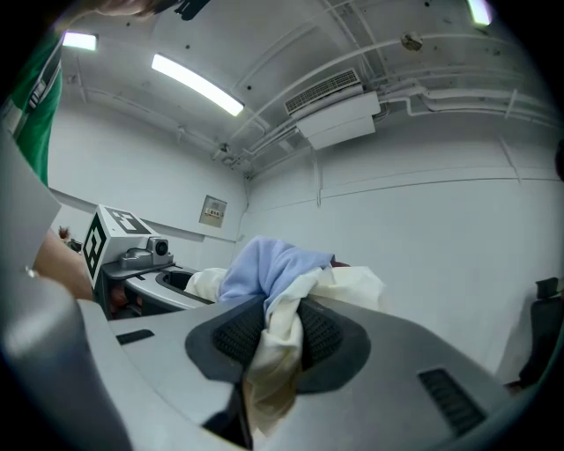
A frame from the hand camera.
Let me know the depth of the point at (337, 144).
1.73 meters
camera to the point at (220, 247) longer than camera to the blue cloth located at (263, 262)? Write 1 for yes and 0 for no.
1
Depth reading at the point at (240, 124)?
1.82 meters
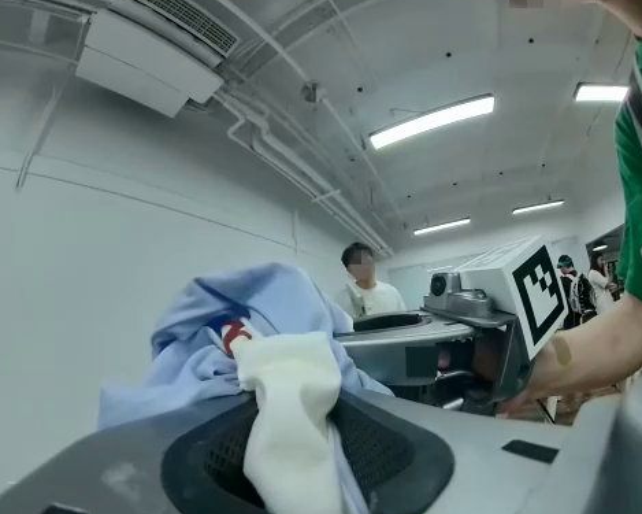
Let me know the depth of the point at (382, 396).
0.07 meters
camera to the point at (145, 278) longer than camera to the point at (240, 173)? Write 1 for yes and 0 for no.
0
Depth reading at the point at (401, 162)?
3.41 meters
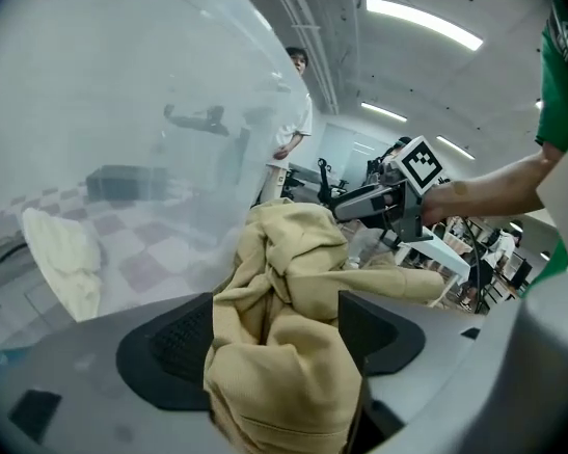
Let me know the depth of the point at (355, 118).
4.03 meters
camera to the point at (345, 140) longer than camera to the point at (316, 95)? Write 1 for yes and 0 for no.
1
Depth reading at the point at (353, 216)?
0.25 meters
